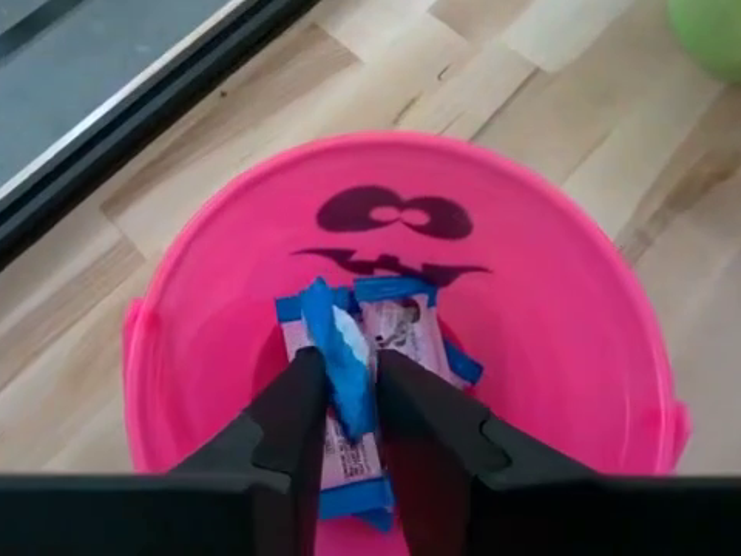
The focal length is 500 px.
Operator: Say the move that gets the fingers lined up with the black frame rail @ <71, 172>.
a. left: 135 millimetres / down: 20 millimetres b. right: 135 millimetres / up: 20 millimetres c. right: 135 millimetres / down: 20 millimetres d. left: 135 millimetres / up: 20 millimetres
Robot: d
Operator: How much further along its pointing direction must the tool tip go to reach the level of the black frame rail @ <71, 172>?
a. 172 millimetres b. 55 millimetres c. 97 millimetres
Robot: a
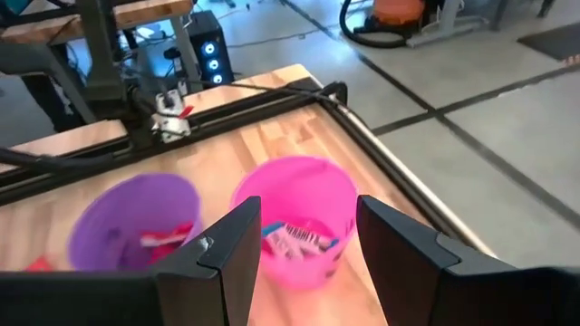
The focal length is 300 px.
Operator: Say the move that gets the fingers lined up with the pink cup @ <294, 217>.
a. left: 1 millimetre / down: 176 millimetres b. left: 1 millimetre / up: 176 millimetres
Robot: a
Operator: How much further along its pointing direction must the tool tip go to reach the level of the pink cup @ <294, 217>?
a. 984 millimetres b. 529 millimetres c. 284 millimetres
Robot: c
